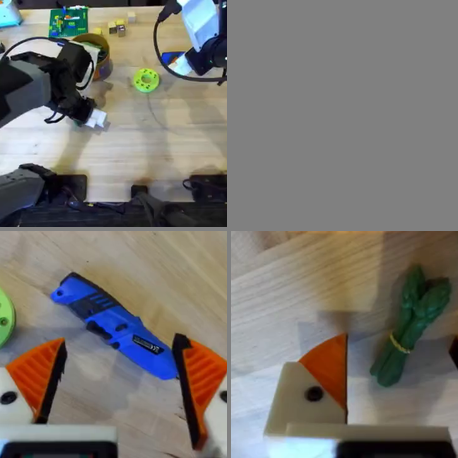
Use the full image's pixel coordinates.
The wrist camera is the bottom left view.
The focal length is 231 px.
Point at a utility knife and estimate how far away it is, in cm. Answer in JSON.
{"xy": [113, 325], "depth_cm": 28.7}
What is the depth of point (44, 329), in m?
0.286
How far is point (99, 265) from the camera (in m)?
0.323
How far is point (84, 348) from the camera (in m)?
0.308
